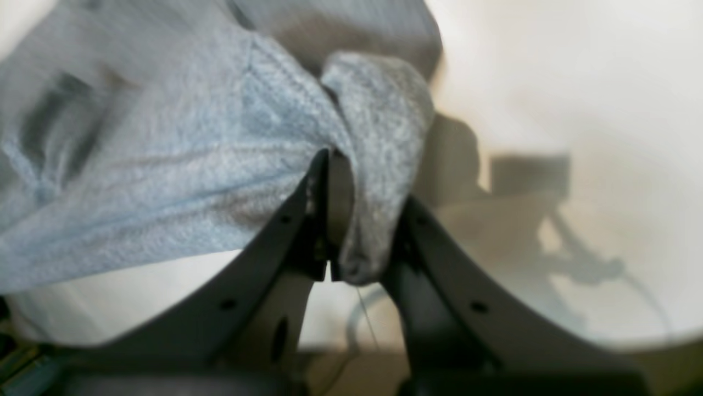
Operator: What depth does the camera see the point at (693, 198) at?
(A) 0.094 m (B) 0.173 m
Robot: (B)
Operator: Tell me how far into the scene the point at (590, 103) sits, measured from the camera.
(A) 0.058 m (B) 0.033 m (C) 0.175 m (D) 0.101 m
Robot: (C)
Operator: The point at (325, 298): more than 0.69 m from the lens or not?
(A) Yes (B) No
Robot: (B)
Operator: I want to know how far the point at (139, 293) is from the camera.
(A) 0.385 m (B) 0.211 m
Robot: (A)
